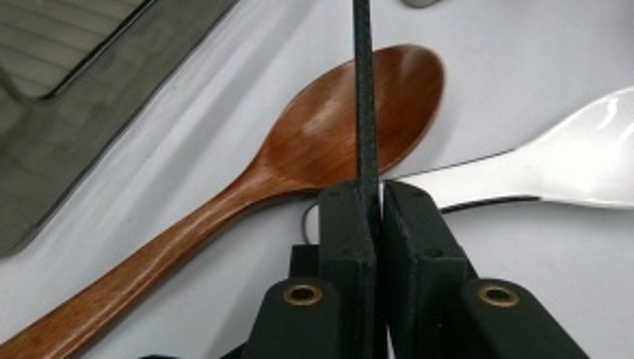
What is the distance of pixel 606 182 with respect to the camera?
0.14m

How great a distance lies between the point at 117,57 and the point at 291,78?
59 mm

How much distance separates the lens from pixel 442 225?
0.275 ft

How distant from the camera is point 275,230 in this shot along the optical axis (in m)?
0.14

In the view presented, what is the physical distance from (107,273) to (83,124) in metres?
0.05

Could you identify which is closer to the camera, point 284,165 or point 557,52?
point 284,165

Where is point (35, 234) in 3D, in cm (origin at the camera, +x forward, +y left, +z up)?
(14.0, 8.3, -1.6)

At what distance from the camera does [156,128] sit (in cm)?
16.4

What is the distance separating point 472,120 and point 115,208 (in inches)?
4.82

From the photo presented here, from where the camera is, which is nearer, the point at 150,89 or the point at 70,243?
the point at 70,243

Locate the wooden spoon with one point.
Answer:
(347, 126)

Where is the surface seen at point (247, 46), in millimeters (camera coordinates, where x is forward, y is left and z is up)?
(186, 27, 52)

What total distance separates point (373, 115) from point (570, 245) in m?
0.08

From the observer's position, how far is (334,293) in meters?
0.07

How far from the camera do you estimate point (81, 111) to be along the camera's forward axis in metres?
0.14

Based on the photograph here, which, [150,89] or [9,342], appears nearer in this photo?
[9,342]

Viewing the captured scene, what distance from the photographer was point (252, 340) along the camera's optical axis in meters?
0.06

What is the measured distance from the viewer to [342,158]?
0.464 ft
